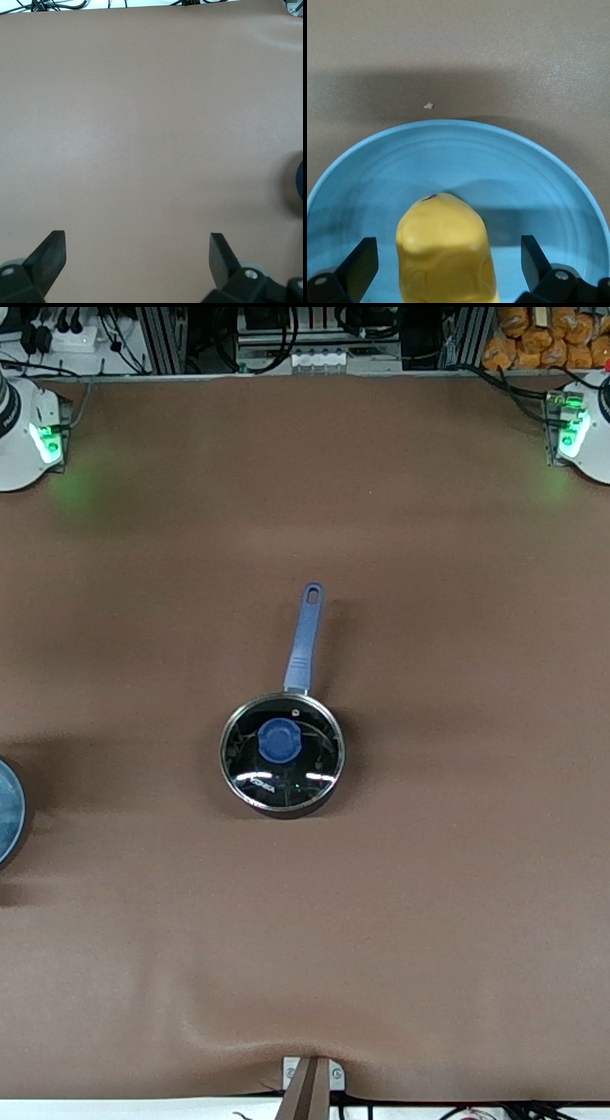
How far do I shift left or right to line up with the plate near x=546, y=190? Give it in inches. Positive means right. +2.5
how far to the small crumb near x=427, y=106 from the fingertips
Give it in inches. 3.6
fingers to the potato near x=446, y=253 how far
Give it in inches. 1.3
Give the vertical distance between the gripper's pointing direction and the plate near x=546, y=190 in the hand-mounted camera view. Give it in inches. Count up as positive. +1.4
